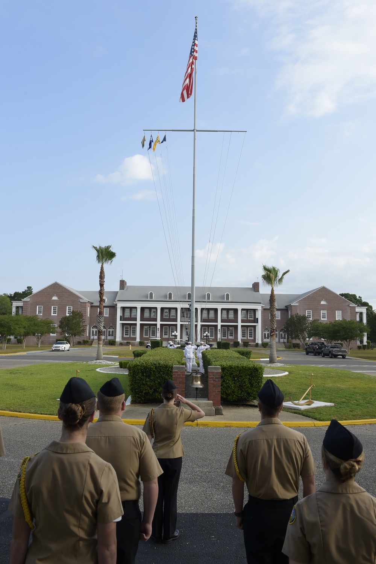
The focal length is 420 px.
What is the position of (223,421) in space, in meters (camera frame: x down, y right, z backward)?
(3.49, 0.88, -10.47)

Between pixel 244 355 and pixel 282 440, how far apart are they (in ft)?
85.6

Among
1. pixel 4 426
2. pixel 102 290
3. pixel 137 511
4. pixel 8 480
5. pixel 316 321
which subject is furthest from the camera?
pixel 316 321

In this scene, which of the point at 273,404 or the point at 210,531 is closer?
the point at 273,404

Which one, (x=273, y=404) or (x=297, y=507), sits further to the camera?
(x=273, y=404)

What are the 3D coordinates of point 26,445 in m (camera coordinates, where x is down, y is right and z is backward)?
(3.16, -3.13, -8.09)

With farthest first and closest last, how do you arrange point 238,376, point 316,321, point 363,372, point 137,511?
1. point 316,321
2. point 363,372
3. point 238,376
4. point 137,511

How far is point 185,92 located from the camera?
2459 centimetres

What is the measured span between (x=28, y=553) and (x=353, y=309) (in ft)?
264

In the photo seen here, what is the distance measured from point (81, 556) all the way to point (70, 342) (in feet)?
230

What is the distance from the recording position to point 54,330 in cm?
6512

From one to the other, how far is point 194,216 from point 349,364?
18.7 metres

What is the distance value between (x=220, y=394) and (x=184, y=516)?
7.97 metres

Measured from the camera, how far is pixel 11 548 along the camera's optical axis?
7.23 feet

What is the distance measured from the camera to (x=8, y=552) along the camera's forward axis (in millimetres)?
4074

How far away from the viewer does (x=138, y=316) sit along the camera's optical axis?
7569 centimetres

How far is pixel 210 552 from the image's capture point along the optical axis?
4.20 meters

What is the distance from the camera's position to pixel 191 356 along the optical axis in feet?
68.2

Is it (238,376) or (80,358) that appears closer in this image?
(238,376)

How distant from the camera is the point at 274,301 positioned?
32906mm

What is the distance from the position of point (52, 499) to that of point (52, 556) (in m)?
0.29

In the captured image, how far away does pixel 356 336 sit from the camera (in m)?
57.5

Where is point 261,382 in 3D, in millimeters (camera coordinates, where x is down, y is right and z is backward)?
(3252, 2389, -13500)
